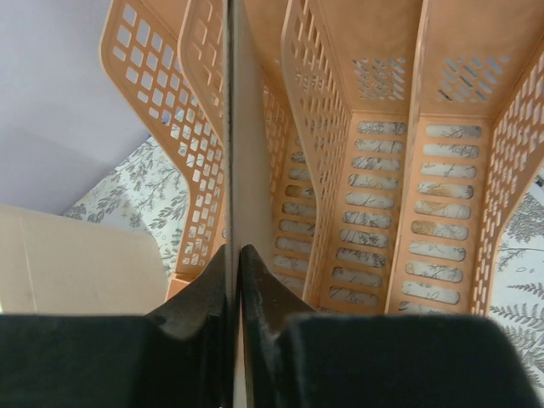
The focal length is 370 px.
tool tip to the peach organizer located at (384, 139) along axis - 280 mm
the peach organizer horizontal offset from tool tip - right 183 mm
